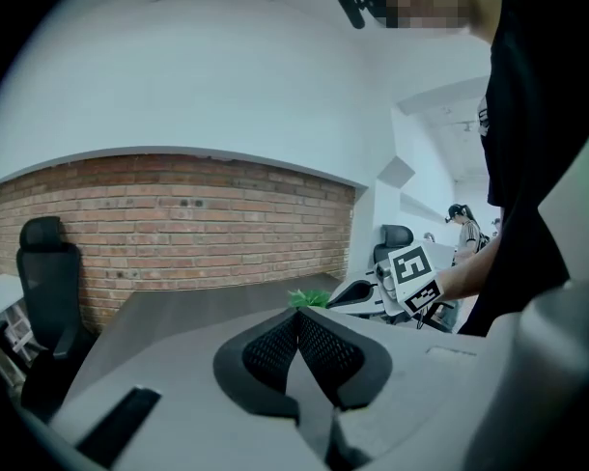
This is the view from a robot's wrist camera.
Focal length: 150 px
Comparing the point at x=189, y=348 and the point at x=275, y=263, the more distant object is the point at x=275, y=263.
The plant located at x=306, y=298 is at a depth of 48 centimetres.
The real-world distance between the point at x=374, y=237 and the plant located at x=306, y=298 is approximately 76 centimetres.
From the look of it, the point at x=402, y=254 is 20 centimetres from the camera.
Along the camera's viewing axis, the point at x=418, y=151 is 137 centimetres out.
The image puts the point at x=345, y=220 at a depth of 108 centimetres.
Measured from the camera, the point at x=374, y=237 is 98 centimetres away.
